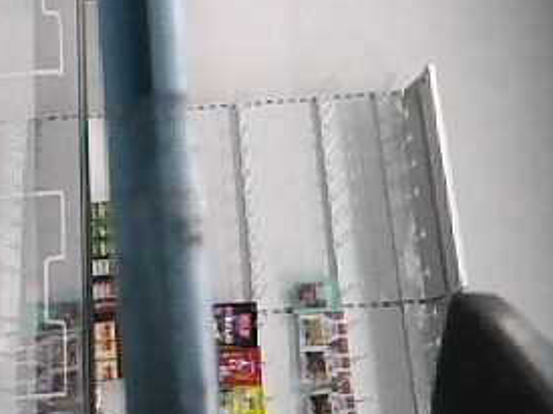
1. Estimate how far the basket at column 131, row 73 lies from pixel column 123, row 23 in the physical scene.
0.6 cm
2. Find the depth of the basket at column 131, row 73.
(1) 9.9 cm (2) 6.9 cm (3) 3.3 cm (4) 4.8 cm
(1) 9.9 cm
3. I'd like the distance from the camera to pixel column 155, row 274.
(1) 17.8 cm (2) 9.8 cm
(2) 9.8 cm
4. I'd like the distance from the camera to pixel column 459, row 344.
(1) 86.1 cm (2) 24.0 cm (3) 45.5 cm (4) 12.7 cm
(4) 12.7 cm
5. Depth of pixel column 123, row 23 from the viewer?
(1) 10.1 cm (2) 43.7 cm (3) 21.0 cm
(1) 10.1 cm
6. Checking: how far is pixel column 155, row 280 from my camera right now?
(1) 2.2 cm (2) 4.6 cm (3) 9.8 cm (4) 20.6 cm
(3) 9.8 cm
7. Tell me how far it is between pixel column 127, row 203 and pixel column 155, row 280.
0.8 cm
8. Does pixel column 517, row 366 lie beyond 7 cm of the camera?
(1) Yes (2) No
(1) Yes
